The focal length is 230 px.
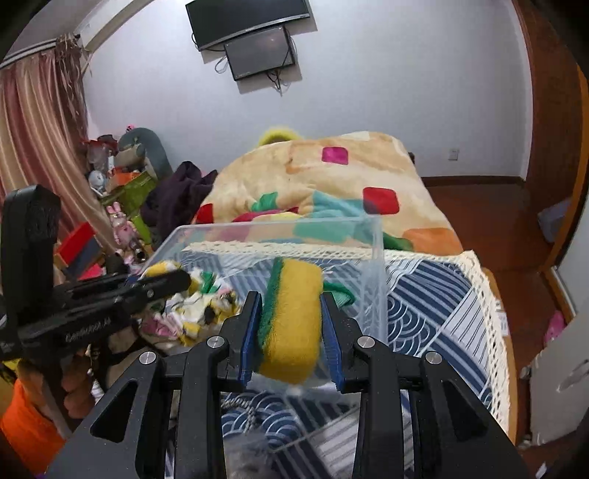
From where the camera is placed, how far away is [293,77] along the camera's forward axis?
3.694 feet

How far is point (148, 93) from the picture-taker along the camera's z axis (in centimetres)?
120.3

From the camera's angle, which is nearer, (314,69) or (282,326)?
(282,326)

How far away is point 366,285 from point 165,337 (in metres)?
0.20

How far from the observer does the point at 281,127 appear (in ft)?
4.46

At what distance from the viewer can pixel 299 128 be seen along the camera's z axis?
1.35m

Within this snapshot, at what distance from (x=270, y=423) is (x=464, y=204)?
1.67 m

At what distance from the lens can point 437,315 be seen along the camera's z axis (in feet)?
0.56

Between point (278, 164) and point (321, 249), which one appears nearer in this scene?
point (321, 249)

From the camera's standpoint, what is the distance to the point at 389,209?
463 mm

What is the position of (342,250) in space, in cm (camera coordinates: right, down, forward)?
(7.0, 0.6, 28.4)

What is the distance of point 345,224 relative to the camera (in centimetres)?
22.6

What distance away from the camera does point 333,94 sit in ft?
3.84

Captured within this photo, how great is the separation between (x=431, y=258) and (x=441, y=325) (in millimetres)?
107

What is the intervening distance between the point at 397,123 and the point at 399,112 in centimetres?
8.5

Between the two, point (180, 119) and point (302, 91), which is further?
point (180, 119)

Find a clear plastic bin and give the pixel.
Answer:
[375, 236]

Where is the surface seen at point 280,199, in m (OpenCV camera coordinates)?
(-0.019, -0.118, 0.576)
